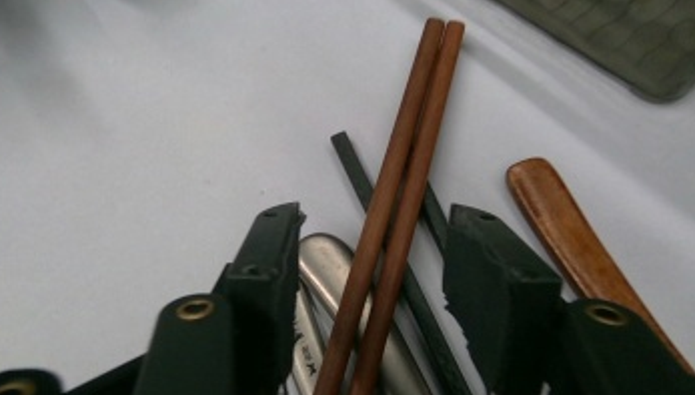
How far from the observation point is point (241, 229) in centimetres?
15.1

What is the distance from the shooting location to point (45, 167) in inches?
6.73

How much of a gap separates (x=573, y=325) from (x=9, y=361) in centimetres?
16.2

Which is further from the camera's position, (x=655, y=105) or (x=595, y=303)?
(x=655, y=105)

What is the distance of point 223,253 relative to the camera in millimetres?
147

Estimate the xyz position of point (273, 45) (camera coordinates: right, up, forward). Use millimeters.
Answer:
(-33, 68, 193)

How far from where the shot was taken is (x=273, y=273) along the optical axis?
7.2 centimetres

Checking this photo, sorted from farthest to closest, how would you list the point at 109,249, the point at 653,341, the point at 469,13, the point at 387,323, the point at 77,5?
the point at 77,5 > the point at 469,13 > the point at 109,249 > the point at 387,323 > the point at 653,341

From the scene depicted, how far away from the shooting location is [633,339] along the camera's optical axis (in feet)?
0.203

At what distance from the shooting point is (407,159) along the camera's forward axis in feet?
0.494

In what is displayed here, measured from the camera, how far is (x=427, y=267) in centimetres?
14.0

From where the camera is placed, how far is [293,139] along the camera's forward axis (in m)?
0.168

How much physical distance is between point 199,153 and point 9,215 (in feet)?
0.252

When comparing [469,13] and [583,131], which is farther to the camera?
[469,13]

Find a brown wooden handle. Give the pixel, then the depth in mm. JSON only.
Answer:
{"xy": [571, 239], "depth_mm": 135}

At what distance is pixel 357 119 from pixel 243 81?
0.177 ft

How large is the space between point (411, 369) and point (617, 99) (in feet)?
0.412

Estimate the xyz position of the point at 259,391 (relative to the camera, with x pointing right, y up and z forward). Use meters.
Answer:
(-0.015, -0.033, 0.073)
